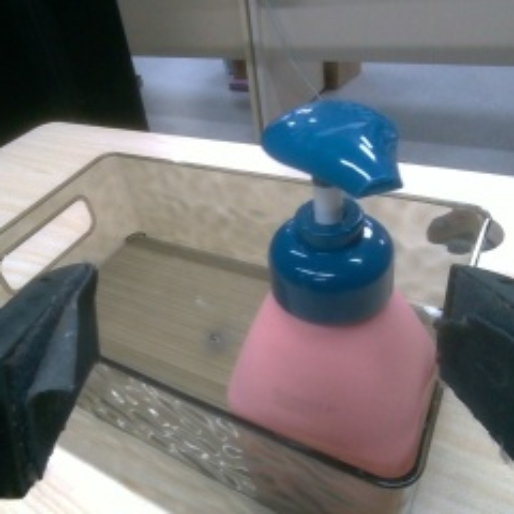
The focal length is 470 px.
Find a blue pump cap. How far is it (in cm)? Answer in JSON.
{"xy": [333, 138], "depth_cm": 10.5}
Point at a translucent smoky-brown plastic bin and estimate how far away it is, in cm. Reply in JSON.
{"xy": [170, 221], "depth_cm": 36.2}
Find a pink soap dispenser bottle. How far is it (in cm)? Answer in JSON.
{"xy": [333, 378], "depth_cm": 14.1}
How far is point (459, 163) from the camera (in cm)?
155.5
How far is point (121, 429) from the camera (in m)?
0.253
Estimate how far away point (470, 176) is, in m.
0.388
